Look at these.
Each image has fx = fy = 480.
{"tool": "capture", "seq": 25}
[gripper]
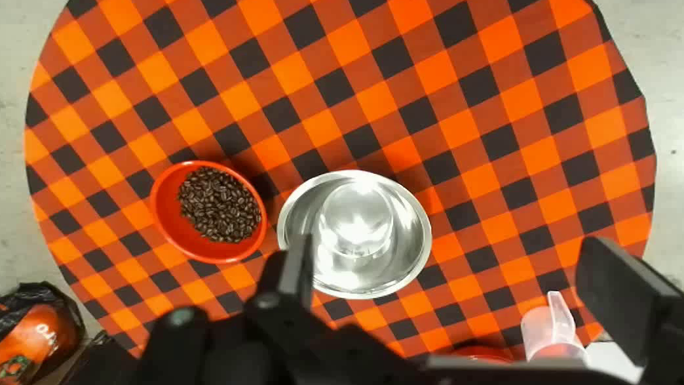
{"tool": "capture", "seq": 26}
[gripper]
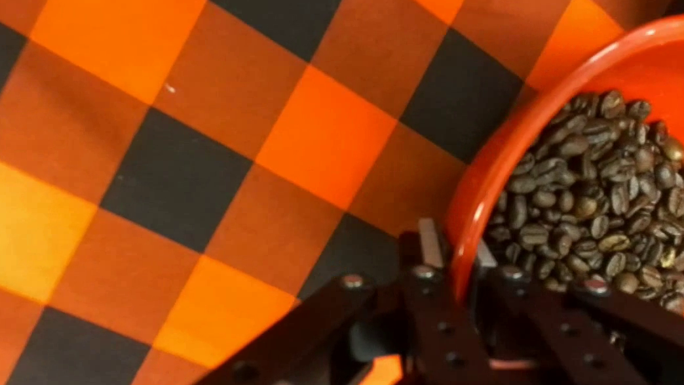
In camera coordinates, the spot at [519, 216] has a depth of 18.4 centimetres.
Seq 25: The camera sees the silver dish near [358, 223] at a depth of 68.5 centimetres.
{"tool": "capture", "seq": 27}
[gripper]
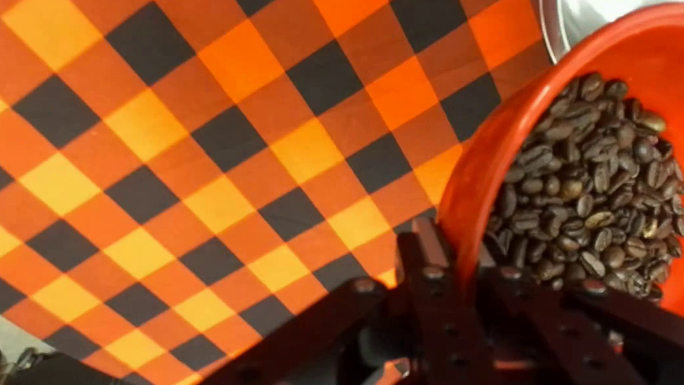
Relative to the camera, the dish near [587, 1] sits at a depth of 29.8 centimetres.
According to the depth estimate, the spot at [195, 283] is 42.0 centimetres from the camera.
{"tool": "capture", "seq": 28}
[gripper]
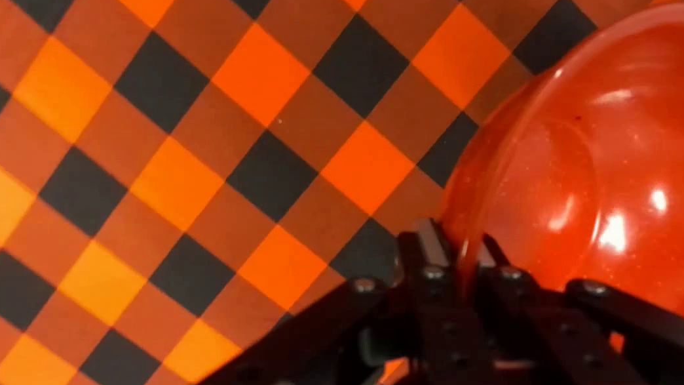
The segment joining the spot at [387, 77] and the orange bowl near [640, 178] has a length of 13.5 centimetres.
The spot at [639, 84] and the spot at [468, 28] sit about 10.5 centimetres from each other.
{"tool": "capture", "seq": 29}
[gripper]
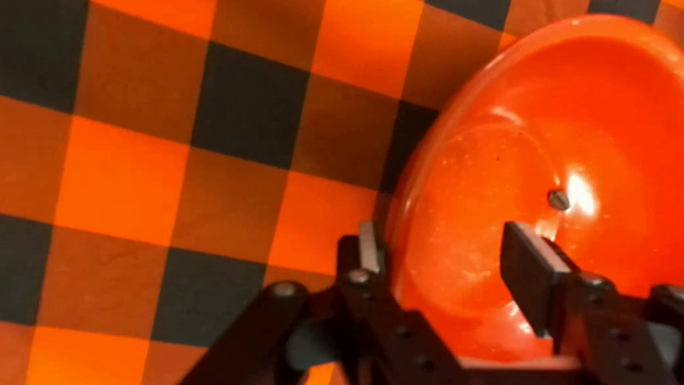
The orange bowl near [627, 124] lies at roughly 18.5 centimetres from the camera.
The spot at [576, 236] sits 21.3 centimetres from the camera.
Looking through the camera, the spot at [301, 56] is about 19.0 centimetres away.
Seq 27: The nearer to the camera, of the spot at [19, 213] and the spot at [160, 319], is the spot at [19, 213].
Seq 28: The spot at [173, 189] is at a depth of 28.7 centimetres.
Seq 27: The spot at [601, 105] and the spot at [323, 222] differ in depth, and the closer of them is the spot at [601, 105].
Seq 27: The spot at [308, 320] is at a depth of 10.7 centimetres.
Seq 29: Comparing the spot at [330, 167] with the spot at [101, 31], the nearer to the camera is the spot at [101, 31].
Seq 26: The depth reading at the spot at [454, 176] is 19.6 centimetres.
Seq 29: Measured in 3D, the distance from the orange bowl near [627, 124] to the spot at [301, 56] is 13.0 centimetres.
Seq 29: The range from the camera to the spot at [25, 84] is 16.7 centimetres.
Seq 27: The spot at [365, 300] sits 11.4 centimetres from the camera.
